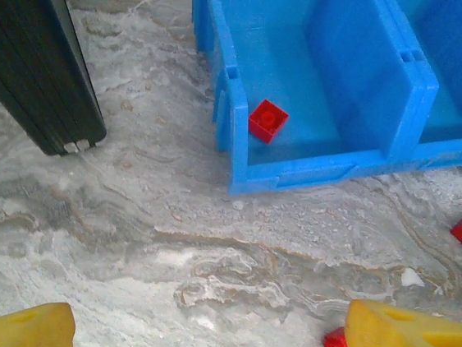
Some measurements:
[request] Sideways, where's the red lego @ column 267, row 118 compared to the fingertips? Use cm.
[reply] To line the gripper up with the red lego @ column 267, row 118, it needs to move 6.3 cm to the right.
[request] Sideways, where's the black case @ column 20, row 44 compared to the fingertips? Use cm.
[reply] To line the gripper up with the black case @ column 20, row 44, it needs to move 11.6 cm to the left.
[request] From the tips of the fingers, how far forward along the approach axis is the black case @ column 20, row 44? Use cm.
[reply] Looking down the gripper's axis, the fingertips are behind the black case @ column 20, row 44 by 14.7 cm.
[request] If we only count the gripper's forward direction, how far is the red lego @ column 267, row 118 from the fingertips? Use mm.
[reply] For the fingertips to be even with the red lego @ column 267, row 118, the arm must advance 271 mm.
